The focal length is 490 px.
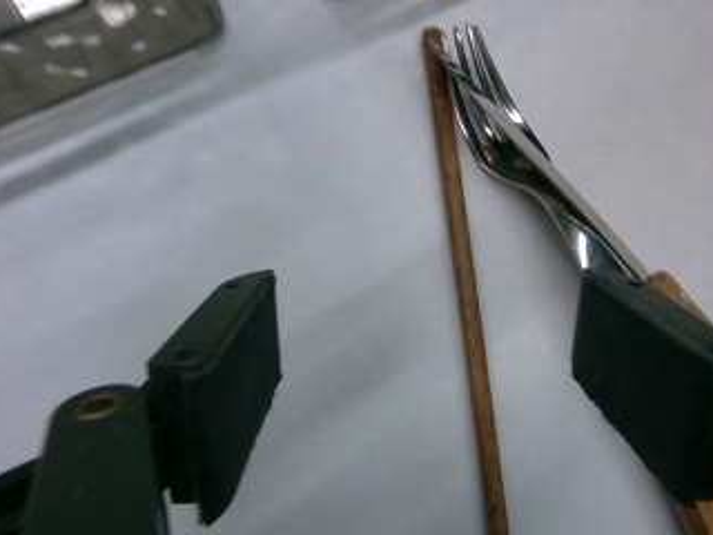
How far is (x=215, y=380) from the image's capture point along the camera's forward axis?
0.069m

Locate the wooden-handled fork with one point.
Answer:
[520,143]

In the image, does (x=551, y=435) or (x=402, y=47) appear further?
(x=402, y=47)

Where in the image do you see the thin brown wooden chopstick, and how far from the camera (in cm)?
(464, 277), 15.1 cm

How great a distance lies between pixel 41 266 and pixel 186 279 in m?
0.043

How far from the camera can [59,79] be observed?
15.7cm

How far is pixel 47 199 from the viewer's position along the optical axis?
0.514ft

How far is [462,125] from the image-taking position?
0.170 metres

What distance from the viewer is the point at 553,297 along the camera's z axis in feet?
0.497

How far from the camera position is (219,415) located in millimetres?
71

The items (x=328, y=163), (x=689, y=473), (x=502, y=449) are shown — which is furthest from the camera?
(x=328, y=163)

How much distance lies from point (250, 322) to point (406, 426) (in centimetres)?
7.3

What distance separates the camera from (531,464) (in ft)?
0.446

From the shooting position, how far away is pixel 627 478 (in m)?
0.135

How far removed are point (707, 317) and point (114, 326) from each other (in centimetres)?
18.5

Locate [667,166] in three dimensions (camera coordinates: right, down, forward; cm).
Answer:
(11.4, -3.7, 16.8)

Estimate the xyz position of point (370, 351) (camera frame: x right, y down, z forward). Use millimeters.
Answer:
(5, 25, 145)

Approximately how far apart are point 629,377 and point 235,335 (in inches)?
2.61

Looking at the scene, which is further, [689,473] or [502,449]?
[502,449]
